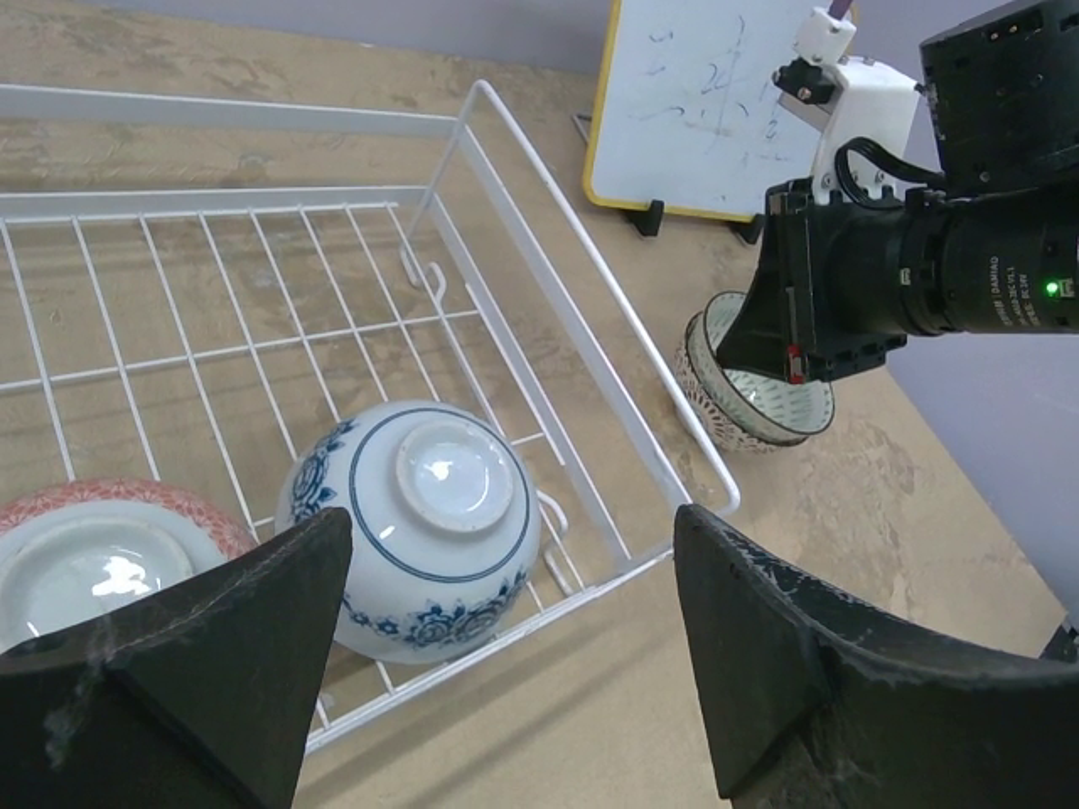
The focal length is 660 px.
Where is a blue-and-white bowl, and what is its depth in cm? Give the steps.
Position in the image: (435, 492)
Endpoints: (356, 416), (479, 645)
Apparent size = √((479 − 356)² + (645 − 416)²) = 260 px
Physical size ≈ 10.7 cm
Distance = focal length × physical size ÷ apparent size = 660 × 10.7 ÷ 260 = 27.2 cm
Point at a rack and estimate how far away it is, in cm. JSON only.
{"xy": [39, 218], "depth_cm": 28.6}
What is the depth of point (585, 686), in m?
0.34
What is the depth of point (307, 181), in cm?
43.7
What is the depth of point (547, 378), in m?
0.45
